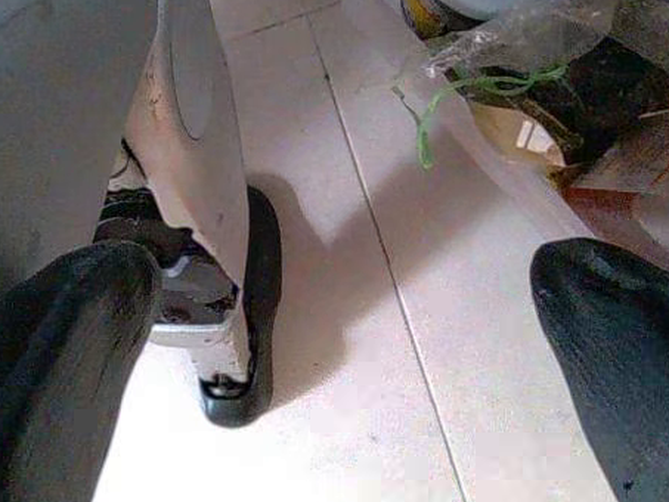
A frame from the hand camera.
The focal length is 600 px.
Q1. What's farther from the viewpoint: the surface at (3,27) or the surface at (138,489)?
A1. The surface at (138,489), I'd say.

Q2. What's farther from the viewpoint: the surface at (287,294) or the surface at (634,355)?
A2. The surface at (287,294), I'd say.

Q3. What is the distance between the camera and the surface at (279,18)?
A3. Depth: 58.7 cm.

